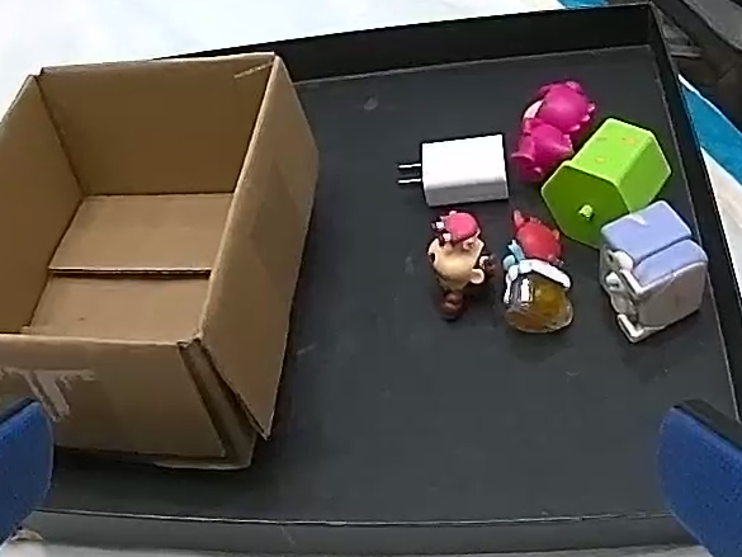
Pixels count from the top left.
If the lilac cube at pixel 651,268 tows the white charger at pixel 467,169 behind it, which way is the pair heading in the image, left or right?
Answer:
right
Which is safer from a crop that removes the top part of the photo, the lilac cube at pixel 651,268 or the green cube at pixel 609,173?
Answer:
the lilac cube
